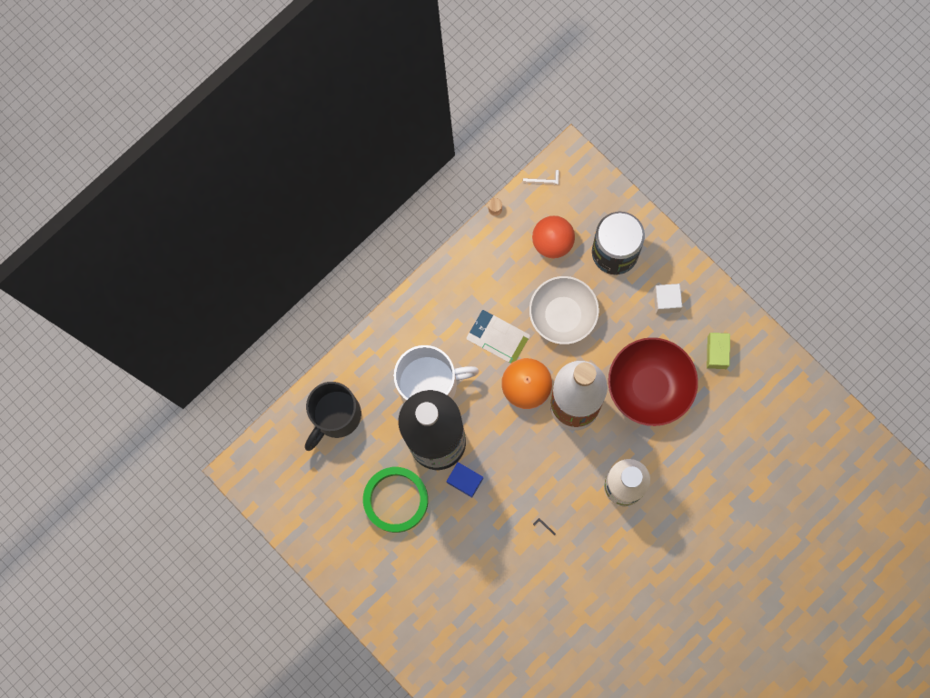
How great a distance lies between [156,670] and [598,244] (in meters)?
1.486

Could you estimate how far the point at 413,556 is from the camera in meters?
2.208

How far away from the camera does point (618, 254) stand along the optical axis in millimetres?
2173

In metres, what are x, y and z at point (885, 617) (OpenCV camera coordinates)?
(0.631, 0.402, 2.171)

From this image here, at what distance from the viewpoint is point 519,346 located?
226.2 centimetres

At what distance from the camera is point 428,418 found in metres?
1.932

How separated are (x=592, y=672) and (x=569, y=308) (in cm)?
55.6

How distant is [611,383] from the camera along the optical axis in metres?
2.214

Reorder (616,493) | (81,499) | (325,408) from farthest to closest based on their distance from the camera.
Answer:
(81,499) > (325,408) > (616,493)

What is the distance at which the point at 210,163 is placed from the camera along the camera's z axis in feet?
7.353

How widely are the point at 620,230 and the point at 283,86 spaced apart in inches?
22.16

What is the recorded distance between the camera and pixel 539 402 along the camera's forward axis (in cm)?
219.6

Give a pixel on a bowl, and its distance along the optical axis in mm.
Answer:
[653,382], 2243 mm

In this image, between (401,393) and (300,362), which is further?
(300,362)

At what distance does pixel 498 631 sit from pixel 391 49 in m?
0.987

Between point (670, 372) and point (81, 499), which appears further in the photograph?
point (81, 499)

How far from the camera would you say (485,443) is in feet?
7.338

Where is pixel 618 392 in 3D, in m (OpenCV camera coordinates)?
(0.237, 0.066, 2.228)

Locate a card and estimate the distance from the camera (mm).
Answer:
(498, 336), 2266 mm
